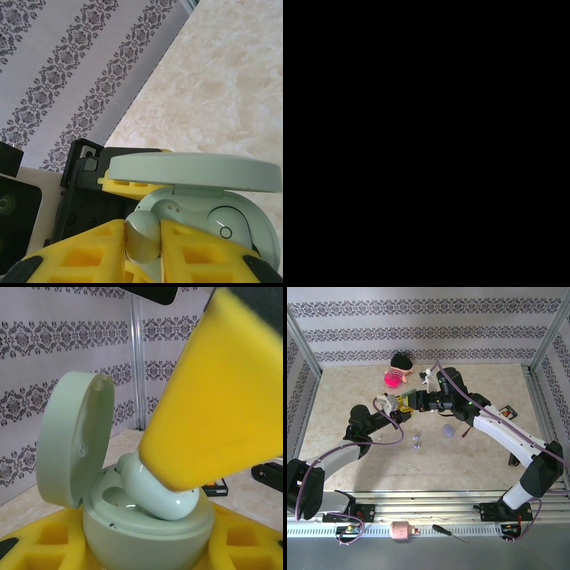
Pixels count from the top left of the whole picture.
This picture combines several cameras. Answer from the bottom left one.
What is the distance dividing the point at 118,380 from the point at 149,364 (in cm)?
12.7

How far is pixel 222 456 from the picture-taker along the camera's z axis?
0.152 ft

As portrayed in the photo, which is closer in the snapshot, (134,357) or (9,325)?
(9,325)

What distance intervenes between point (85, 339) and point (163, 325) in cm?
26.1

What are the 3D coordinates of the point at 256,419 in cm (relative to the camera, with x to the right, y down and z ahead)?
(2.1, -0.2, 4.2)

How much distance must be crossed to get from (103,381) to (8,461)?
53.1 cm

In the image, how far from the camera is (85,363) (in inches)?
26.09

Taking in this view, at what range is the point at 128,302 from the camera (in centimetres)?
75.7

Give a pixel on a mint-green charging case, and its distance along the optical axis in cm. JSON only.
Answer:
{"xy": [149, 528], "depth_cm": 5.4}

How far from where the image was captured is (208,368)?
0.143 ft

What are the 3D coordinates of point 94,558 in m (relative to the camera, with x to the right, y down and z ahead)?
(-0.013, 0.035, 0.062)

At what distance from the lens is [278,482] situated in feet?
1.61

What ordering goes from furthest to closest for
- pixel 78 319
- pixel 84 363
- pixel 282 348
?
pixel 84 363 > pixel 78 319 > pixel 282 348

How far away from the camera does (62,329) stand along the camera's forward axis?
58.2 centimetres

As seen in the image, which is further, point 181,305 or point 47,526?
point 181,305

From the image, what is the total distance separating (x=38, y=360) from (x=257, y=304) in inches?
22.84

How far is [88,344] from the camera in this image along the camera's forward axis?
2.165 feet

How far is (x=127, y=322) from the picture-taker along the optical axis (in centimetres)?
78.2
